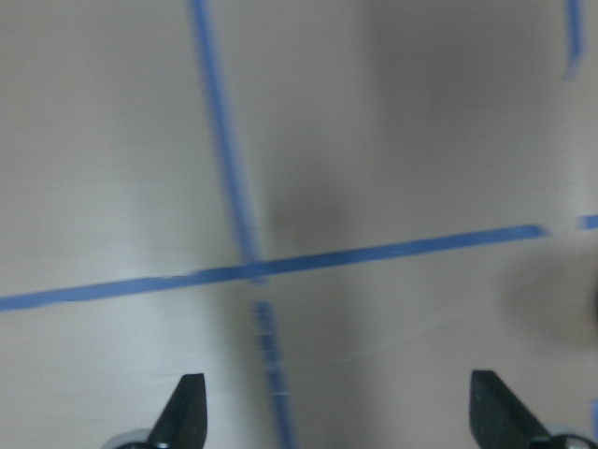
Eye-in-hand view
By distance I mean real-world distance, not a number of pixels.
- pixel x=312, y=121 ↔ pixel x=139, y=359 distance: 199 millimetres.
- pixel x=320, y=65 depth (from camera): 278 millimetres.
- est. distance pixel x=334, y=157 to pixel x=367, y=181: 28 millimetres.
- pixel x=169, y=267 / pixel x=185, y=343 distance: 55 millimetres.
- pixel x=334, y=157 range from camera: 287 millimetres.
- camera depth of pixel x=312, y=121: 283 millimetres.
